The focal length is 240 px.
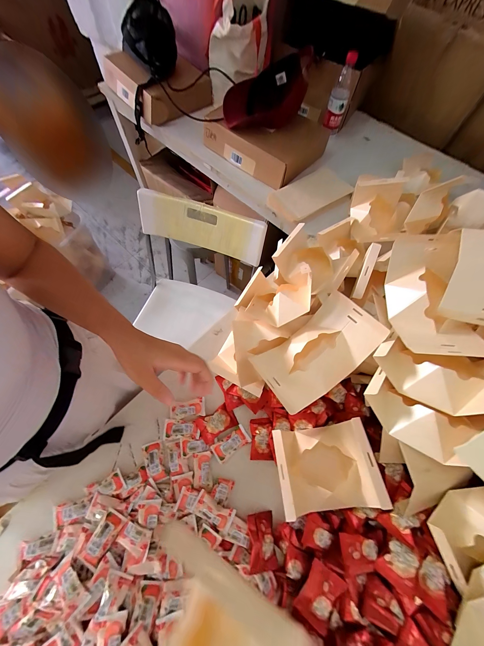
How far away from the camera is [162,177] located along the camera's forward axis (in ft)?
3.825

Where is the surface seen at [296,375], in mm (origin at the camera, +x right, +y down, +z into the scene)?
(100, 97, 438)

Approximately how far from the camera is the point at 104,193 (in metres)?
1.751

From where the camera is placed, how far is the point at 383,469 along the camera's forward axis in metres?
0.423

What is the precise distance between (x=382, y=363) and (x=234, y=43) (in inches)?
41.22

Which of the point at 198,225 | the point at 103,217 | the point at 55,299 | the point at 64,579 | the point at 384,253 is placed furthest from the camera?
the point at 103,217

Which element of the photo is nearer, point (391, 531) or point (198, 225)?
point (391, 531)

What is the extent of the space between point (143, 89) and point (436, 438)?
4.140ft

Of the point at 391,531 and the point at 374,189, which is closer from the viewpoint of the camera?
the point at 391,531

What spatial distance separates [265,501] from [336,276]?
48.9 cm

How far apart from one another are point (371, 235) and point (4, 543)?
101.5cm

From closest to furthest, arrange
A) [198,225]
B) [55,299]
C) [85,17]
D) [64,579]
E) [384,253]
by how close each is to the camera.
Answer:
[55,299]
[64,579]
[384,253]
[198,225]
[85,17]

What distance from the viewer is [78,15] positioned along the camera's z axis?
3.328 feet

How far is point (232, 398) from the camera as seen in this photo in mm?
511

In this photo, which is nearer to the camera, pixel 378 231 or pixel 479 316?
pixel 479 316

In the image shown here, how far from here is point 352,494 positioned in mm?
394

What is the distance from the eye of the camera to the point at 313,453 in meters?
0.443

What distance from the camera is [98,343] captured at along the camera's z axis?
0.421 m

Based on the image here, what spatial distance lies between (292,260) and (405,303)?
9.80 inches

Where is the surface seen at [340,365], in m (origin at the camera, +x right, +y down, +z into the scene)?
(0.179, 0.077, 0.435)

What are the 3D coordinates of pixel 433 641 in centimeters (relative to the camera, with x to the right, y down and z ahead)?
(25.4, 42.1, 31.5)

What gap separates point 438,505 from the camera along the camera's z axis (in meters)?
0.378

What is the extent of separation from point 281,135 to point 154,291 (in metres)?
0.721
